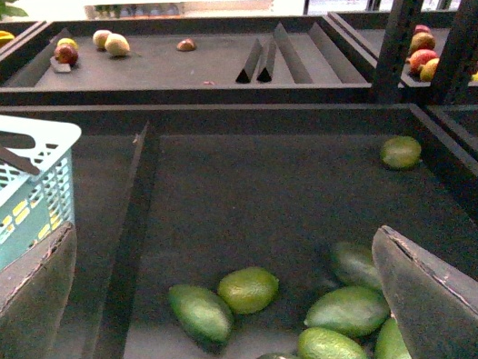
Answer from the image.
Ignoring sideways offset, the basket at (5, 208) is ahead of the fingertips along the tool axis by 215 millimeters.
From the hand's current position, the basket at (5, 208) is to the left.
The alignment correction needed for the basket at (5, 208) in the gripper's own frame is 202 millimeters left and 161 millimeters down.
